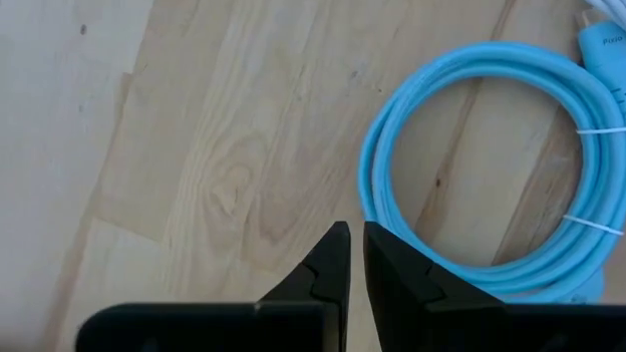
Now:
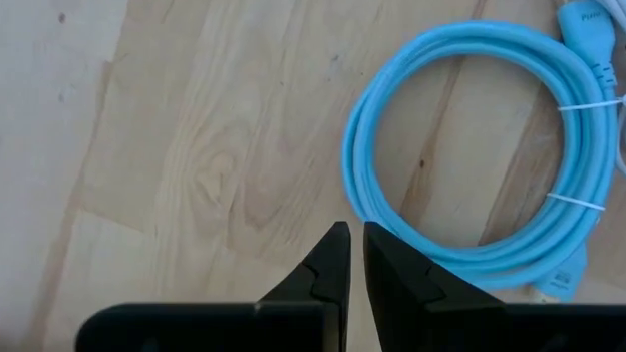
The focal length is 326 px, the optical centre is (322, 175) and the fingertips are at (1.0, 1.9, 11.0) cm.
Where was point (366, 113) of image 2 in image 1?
[386, 132]
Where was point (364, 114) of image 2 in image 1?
[383, 133]
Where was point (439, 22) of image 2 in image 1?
[459, 43]
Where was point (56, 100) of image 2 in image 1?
[76, 112]
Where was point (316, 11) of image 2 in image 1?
[336, 26]
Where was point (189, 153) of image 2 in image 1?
[206, 165]
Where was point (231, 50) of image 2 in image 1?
[250, 63]
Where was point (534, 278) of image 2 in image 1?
[549, 301]
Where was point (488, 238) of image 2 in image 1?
[501, 258]
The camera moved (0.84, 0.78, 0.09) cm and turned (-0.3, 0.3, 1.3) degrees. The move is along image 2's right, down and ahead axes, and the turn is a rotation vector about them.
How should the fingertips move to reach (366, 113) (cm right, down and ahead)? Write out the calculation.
Match in image 1: (386, 132)
Lens distortion: small
With the camera's turn undone = (386, 132) rotated by (0.3, -0.3, -1.3) degrees = (383, 129)
Disparity in x = 383 - 366 = 17 px
Pixels from centre = 383 - 322 = 61 px
Depth = (focal length × move right - pixels from centre × move ahead) / disparity = (326 × 0.84 - 61 × 0.09) / 17 = (273.84 - 5.49) / 17 = 268.35 / 17 = 15.8 cm
Right of the camera = (x - centre x) × depth / focal length = (366 - 322) × 15.8 / 326 = 2.1 cm
Down from the camera = (y - centre y) × depth / focal length = (113 - 175) × 15.8 / 326 = -3.0 cm
Offset = (right, down, depth) - fingertips = (2.1, -3.0, 15.8) - (1.0, 1.9, 11.0) = (1.1, -4.9, 4.8) cm
Is that point where the fingertips would close? no
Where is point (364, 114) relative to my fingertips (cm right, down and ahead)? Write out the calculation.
Match in image 1: (383, 133)
Lens distortion: small
With the camera's turn undone = (383, 133) rotated by (0.3, -0.3, -1.3) degrees = (380, 130)
Disparity in x = 380 - 364 = 16 px
Pixels from centre = 380 - 322 = 58 px
Depth = (focal length × move right - pixels from centre × move ahead) / disparity = (326 × 0.84 - 58 × 0.09) / 16 = (273.84 - 5.22) / 16 = 268.62 / 16 = 16.8 cm
Right of the camera = (x - centre x) × depth / focal length = (364 - 322) × 16.8 / 326 = 2.2 cm
Down from the camera = (y - centre y) × depth / focal length = (114 - 175) × 16.8 / 326 = -3.1 cm
Offset = (right, down, depth) - fingertips = (2.2, -3.1, 16.8) - (1.0, 1.9, 11.0) = (1.2, -5.0, 5.8) cm
Is that point where the fingertips would close? no
